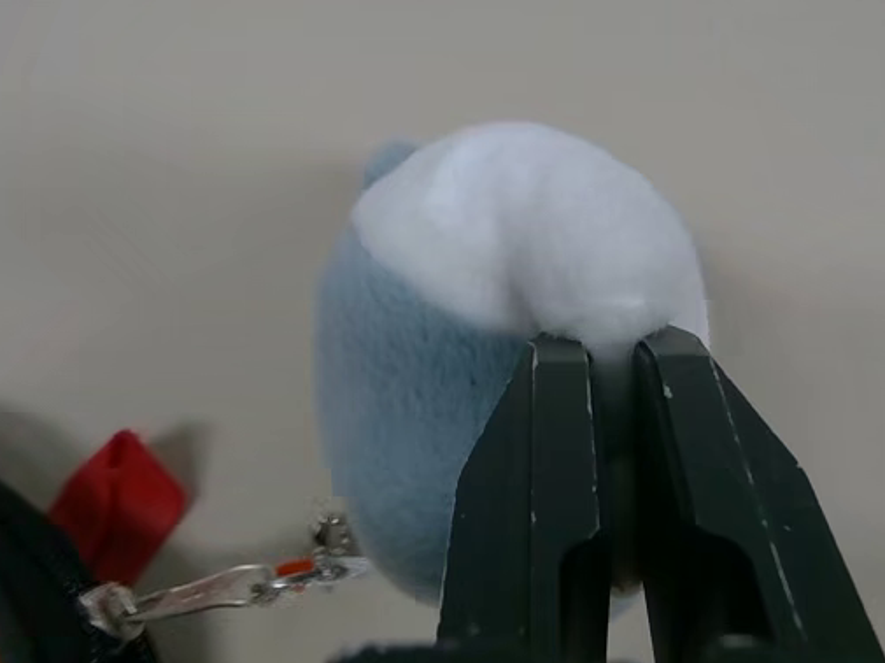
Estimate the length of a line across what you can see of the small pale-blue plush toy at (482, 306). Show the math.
True size ~ 6.4 cm
Edges: (325, 456), (628, 167)
Apparent size = sqrt((628 - 325)**2 + (456 - 167)**2) = 419 px
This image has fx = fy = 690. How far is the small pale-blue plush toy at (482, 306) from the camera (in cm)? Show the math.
Distance = focal length * true size / apparent size = 690 * 6.4 / 419 = 10.5 cm
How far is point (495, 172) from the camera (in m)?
0.104
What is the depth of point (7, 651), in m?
0.122
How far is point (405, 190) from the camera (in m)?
0.110
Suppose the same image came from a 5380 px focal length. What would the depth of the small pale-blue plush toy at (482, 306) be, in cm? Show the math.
Distance = focal length * true size / apparent size = 5380 * 6.4 / 419 = 82.2 cm
